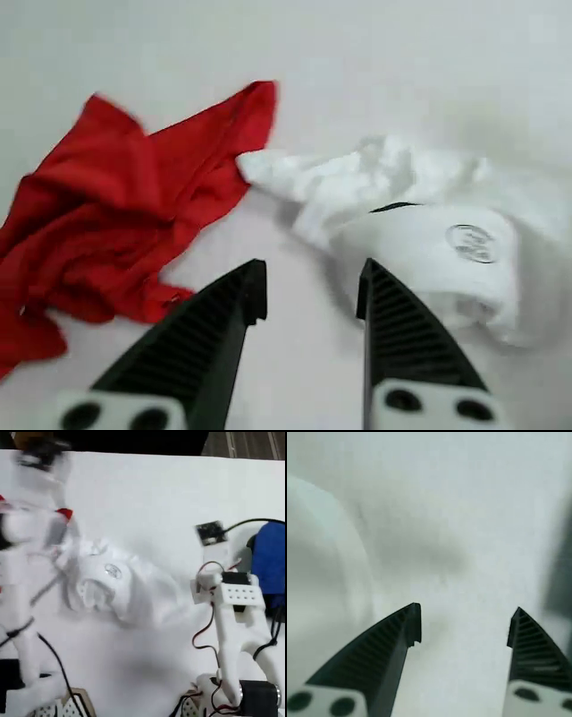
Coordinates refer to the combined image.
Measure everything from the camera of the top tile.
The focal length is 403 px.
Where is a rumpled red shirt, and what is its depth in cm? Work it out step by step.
Pixel: (126, 216)
Opposite edges: (30, 173), (179, 253)
Span in pixels = sqrt((179 - 30)^2 + (253 - 173)^2) = 169 px
True span ≈ 12.6 cm
Depth = focal length * true span / span in pixels = 403 * 12.6 / 169 = 30.0 cm
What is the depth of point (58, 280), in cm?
31.9
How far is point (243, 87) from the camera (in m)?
0.347
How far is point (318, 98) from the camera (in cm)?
33.4
